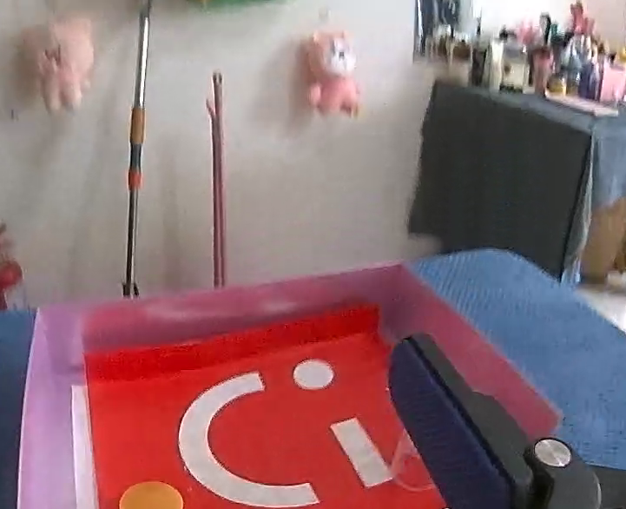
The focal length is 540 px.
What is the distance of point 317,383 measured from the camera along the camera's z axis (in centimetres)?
42.4

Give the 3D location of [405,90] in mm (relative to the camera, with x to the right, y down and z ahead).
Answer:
(288, -472, 1530)

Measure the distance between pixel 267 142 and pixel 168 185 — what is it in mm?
301

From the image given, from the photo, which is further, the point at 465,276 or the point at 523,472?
the point at 465,276

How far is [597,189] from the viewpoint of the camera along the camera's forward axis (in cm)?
129.7

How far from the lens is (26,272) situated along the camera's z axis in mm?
1396

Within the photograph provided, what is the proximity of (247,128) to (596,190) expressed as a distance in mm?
979

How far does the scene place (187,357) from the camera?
16.42 inches

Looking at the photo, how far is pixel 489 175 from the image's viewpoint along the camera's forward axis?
4.906 ft

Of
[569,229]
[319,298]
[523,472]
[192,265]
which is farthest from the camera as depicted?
[192,265]

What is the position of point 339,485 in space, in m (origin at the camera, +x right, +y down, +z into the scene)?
(0.024, 0.156, 0.340)

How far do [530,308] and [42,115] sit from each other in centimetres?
121.2

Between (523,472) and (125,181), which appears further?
(125,181)

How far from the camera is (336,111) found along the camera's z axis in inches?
57.39

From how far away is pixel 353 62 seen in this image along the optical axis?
143.6 centimetres

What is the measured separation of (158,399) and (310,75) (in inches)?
46.87

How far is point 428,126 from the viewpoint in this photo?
5.531 feet

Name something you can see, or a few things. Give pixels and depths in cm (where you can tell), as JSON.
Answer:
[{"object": "red liner", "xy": [130, 432], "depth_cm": 35.6}, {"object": "mop", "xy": [138, 138]}, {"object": "cluttered dark table", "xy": [570, 155], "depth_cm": 121.6}, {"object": "orange disc", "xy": [151, 507], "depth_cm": 28.6}]
